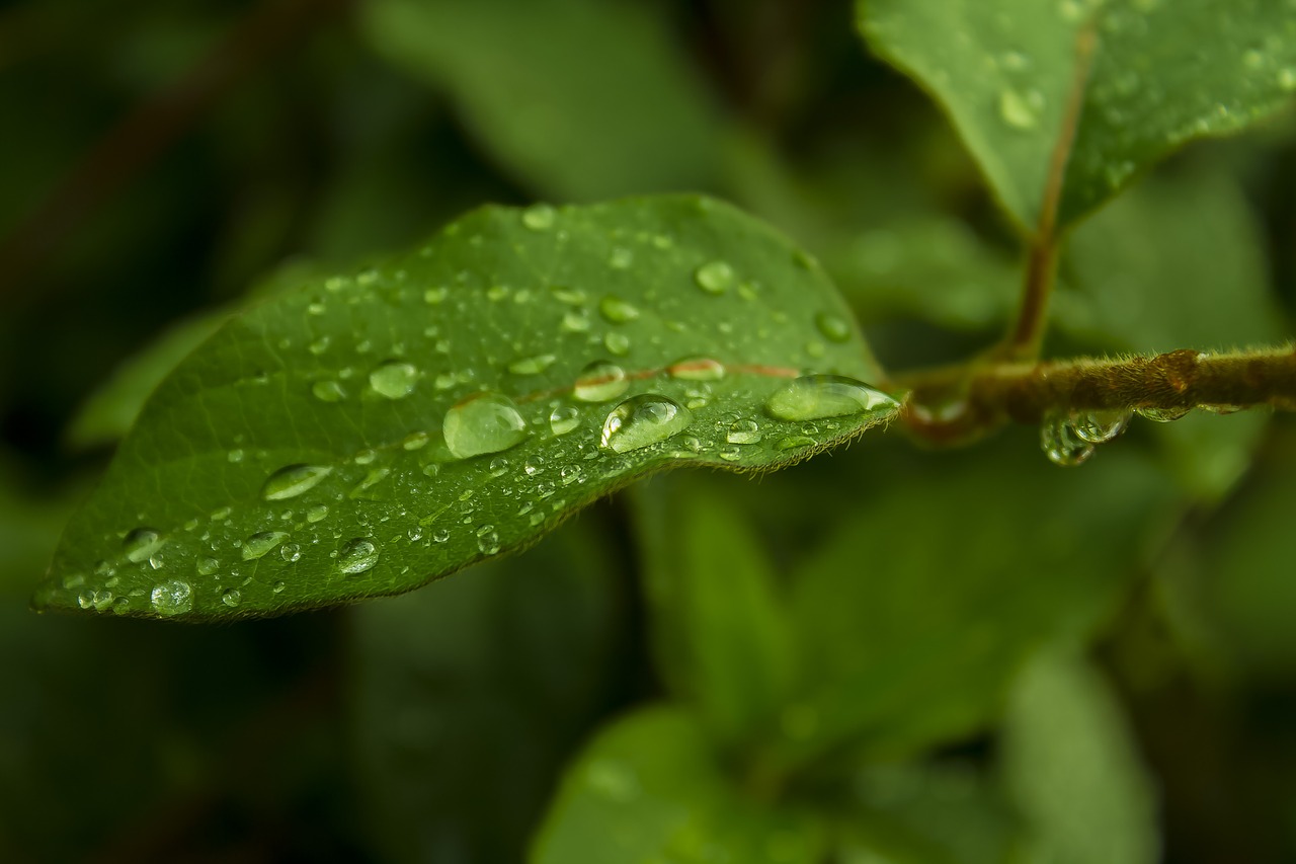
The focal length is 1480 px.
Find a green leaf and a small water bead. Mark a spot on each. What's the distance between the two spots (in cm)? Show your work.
Green leaf: pixel (464, 403), depth ≈ 8.6 cm
Small water bead: pixel (826, 398), depth ≈ 8.9 cm
Gap in the image plane ≈ 2.1 cm
Depth gap = 8.9 − 8.6 = 0.3 cm
Distance = √(gap in the image plane² + depth gap²) = √(2.1² + 0.3²) = 2.1 cm
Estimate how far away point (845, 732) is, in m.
0.123
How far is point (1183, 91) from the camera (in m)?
0.106
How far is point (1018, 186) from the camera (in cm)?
10.7
